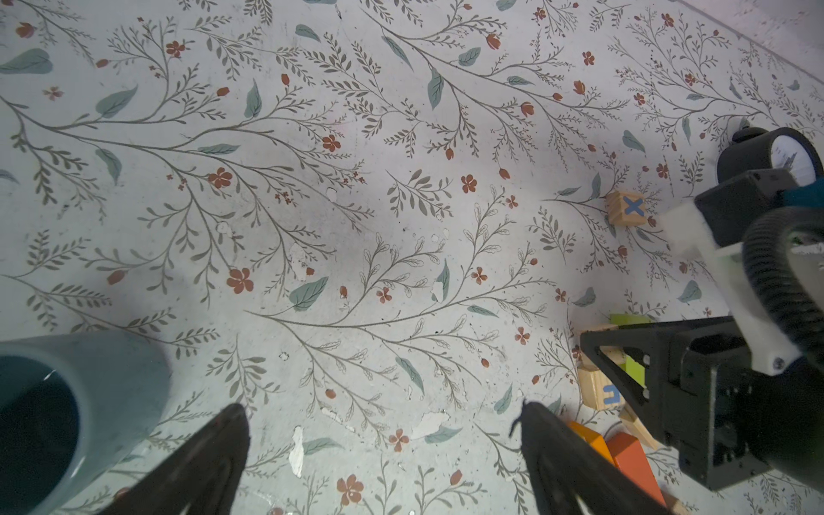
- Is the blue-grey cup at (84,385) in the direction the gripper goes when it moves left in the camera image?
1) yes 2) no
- 1
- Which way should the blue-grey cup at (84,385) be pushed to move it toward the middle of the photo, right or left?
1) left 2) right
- 2
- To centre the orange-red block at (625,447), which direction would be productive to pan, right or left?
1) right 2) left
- 1
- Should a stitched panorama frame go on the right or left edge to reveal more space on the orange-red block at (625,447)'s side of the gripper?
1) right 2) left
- 1
